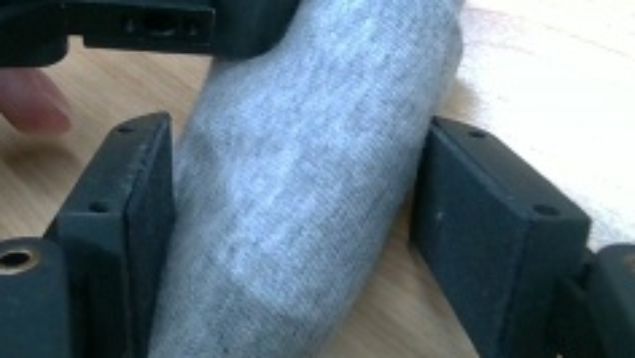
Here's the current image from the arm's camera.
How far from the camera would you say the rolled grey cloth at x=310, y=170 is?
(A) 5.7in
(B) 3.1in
(B) 3.1in
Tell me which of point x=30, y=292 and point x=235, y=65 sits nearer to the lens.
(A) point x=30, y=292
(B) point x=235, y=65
(A) point x=30, y=292
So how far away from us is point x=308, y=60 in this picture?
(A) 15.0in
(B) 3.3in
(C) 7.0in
(B) 3.3in
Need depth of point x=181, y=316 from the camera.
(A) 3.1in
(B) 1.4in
(A) 3.1in
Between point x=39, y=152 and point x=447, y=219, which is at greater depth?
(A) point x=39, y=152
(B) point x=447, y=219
(A) point x=39, y=152
